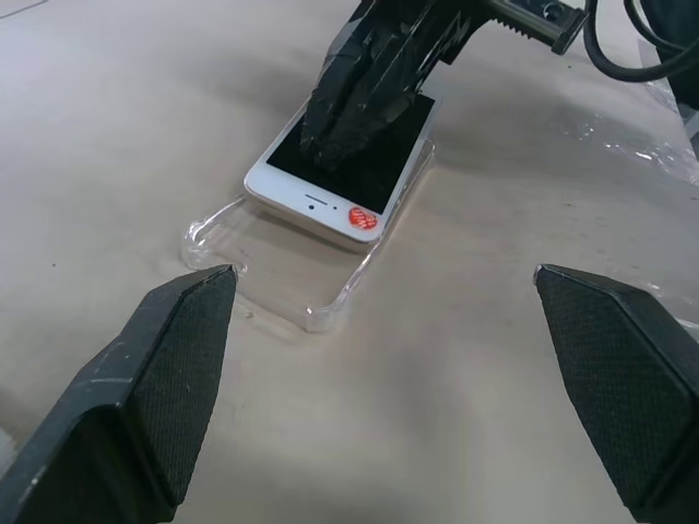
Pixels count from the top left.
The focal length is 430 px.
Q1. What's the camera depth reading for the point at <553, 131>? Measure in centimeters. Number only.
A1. 22.9

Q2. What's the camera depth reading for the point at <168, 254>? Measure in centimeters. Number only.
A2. 13.2

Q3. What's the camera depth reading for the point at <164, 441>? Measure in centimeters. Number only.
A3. 6.4

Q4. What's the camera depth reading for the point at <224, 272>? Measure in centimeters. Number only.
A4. 9.2

